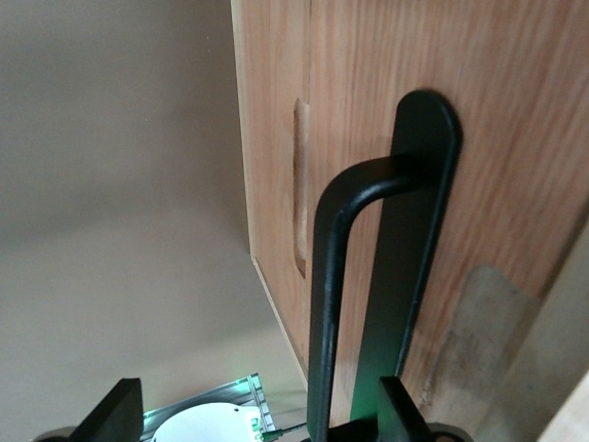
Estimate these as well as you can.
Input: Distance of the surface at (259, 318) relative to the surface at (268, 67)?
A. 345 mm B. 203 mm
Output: A.
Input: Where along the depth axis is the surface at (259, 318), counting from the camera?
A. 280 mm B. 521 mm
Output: B.
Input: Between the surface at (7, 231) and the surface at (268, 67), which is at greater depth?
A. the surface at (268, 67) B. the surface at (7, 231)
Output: B.
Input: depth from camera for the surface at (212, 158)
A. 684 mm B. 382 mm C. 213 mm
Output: B.
